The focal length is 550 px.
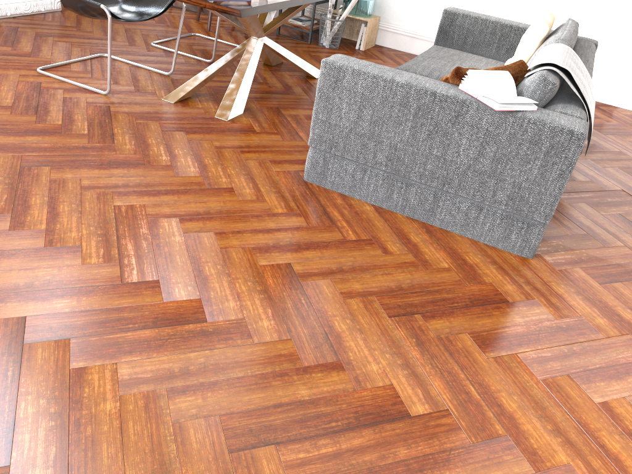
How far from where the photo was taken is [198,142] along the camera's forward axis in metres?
3.16

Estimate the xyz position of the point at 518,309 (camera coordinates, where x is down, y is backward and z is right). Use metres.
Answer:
(0.25, -2.26, 0.84)

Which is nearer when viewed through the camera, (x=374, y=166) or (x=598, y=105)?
(x=374, y=166)

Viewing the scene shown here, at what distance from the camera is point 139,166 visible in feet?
9.20

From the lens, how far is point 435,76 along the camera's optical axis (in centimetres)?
376

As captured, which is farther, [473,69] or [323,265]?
[473,69]

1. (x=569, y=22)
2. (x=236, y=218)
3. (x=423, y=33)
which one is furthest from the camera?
(x=423, y=33)

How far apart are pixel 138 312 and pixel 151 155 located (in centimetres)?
128

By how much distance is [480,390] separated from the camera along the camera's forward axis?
184cm

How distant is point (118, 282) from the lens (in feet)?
6.63

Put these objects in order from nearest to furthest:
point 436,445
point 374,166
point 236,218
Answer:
1. point 436,445
2. point 236,218
3. point 374,166

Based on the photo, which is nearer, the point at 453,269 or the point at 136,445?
the point at 136,445

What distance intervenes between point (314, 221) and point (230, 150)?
841 mm

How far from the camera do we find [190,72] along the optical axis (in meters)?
4.21

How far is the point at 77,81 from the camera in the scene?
12.1ft

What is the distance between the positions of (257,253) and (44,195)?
39.7 inches

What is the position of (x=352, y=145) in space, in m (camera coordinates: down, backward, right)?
(-0.52, -2.74, 0.18)

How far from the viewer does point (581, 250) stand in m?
2.75

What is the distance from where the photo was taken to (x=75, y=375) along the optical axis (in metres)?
1.64

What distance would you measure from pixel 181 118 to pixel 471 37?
8.47 ft

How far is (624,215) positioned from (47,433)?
10.3 ft

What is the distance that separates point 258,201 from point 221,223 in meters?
0.29

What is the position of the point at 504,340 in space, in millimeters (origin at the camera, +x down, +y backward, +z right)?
(347, -2074, 715)
